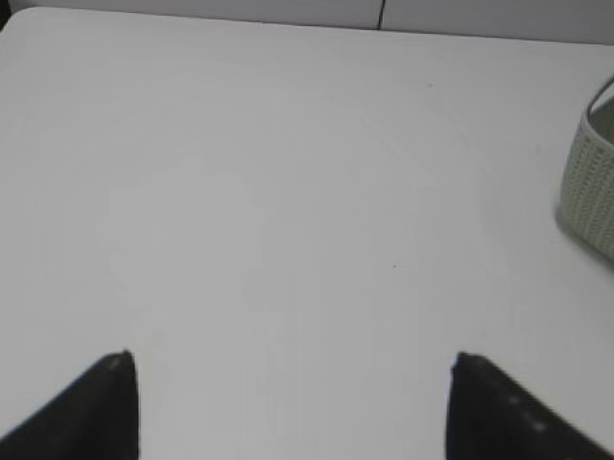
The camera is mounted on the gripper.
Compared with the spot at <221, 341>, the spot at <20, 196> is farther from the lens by 0.068 m.
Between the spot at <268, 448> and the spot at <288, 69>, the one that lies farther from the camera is the spot at <288, 69>.
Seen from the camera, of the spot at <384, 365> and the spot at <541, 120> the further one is the spot at <541, 120>.
